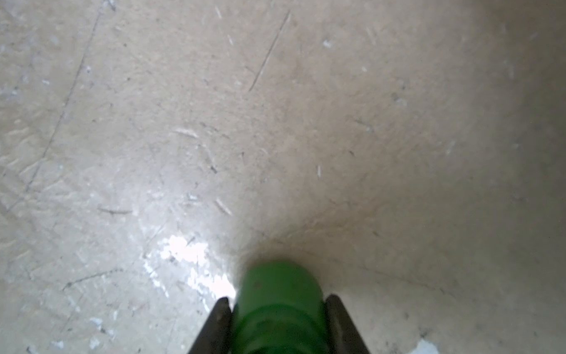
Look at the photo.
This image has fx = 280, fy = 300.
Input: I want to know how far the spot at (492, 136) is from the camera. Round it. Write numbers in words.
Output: nine centimetres
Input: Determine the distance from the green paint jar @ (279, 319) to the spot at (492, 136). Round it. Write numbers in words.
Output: nine centimetres
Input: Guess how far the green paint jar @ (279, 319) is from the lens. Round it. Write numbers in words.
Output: eight centimetres
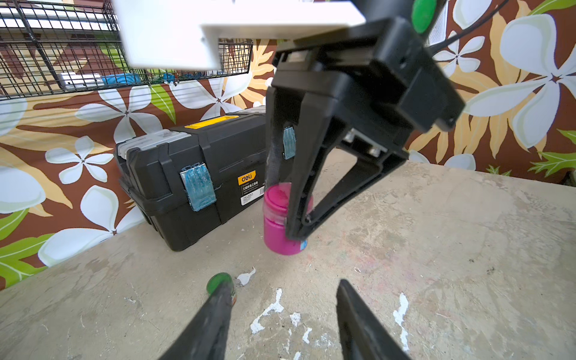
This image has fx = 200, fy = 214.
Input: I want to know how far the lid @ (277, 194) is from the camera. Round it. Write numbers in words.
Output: thirteen centimetres
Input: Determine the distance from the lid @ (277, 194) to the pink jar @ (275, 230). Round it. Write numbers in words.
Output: two centimetres
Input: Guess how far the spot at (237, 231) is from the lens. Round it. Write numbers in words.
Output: forty-one centimetres
